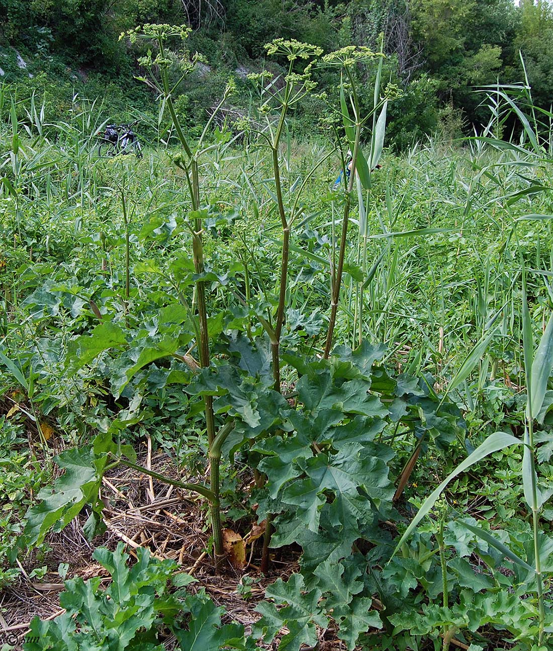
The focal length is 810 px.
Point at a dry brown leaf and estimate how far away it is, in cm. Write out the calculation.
Position in the image: (234, 548)
Endpoints: (227, 529), (241, 569)
Size in the image = sqrt((241 - 227)^2 + (569 - 529)^2) = 42 px
Real size ≈ 13.2 cm
Depth = focal length * real size / size in the image = 810 * 13.2 / 42 = 254.6 cm
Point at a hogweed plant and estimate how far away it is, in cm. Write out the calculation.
Position in the image: (196, 215)
Endpoints: (168, 28), (219, 555)
Size in the image = sqrt((219 - 168)^2 + (555 - 28)^2) = 529 px
Real size ≈ 150.6 cm
Depth = focal length * real size / size in the image = 810 * 150.6 / 529 = 230.6 cm
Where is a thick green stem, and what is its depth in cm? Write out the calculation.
Position in the image: (201, 296)
Endpoints: (162, 42), (220, 550)
Size in the image = sqrt((220 - 162)^2 + (550 - 42)^2) = 511 px
Real size ≈ 145.3 cm
Depth = focal length * real size / size in the image = 810 * 145.3 / 511 = 230.3 cm
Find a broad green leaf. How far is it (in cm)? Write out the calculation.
Position in the image: (469, 462)
Endpoints: (391, 557), (504, 431)
Size in the image = sqrt((504 - 391)^2 + (557 - 431)^2) = 169 px
Real size ≈ 40.3 cm
Depth = focal length * real size / size in the image = 810 * 40.3 / 169 = 193.2 cm
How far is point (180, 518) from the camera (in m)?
2.724
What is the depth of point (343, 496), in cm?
205.2
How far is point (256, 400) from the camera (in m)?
2.196
